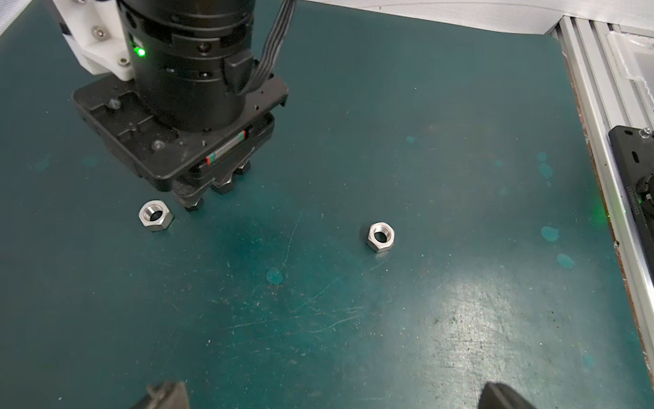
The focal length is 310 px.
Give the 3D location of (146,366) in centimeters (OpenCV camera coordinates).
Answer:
(-13.8, 11.7, 23.6)

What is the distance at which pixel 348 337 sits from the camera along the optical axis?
10.03 inches

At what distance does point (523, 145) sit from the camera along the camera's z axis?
0.361 m

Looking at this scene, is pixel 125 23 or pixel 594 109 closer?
pixel 125 23

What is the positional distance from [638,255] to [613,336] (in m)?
0.093

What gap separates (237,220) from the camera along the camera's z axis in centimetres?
29.6

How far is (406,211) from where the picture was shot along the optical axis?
312 millimetres

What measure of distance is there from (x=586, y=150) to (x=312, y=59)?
341 millimetres

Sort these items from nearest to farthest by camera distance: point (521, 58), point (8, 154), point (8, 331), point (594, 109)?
point (8, 331) < point (8, 154) < point (594, 109) < point (521, 58)

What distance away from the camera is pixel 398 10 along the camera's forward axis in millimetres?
477

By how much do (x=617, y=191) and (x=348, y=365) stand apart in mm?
346

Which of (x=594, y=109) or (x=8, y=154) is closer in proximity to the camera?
(x=8, y=154)

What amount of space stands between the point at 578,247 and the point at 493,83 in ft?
0.694

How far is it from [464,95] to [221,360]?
37.9cm

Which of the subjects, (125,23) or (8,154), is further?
(8,154)

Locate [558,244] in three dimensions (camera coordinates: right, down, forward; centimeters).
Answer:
(23.1, 3.8, 30.6)

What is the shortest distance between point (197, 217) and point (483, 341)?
27.6 centimetres

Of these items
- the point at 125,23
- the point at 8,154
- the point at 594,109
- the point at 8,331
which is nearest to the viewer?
the point at 125,23

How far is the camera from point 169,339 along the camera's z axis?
246mm

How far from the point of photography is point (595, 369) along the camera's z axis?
254mm

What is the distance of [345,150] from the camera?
1.119ft

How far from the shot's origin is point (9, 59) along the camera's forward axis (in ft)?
1.204

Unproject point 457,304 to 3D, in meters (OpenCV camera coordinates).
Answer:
(0.117, 0.084, 0.273)
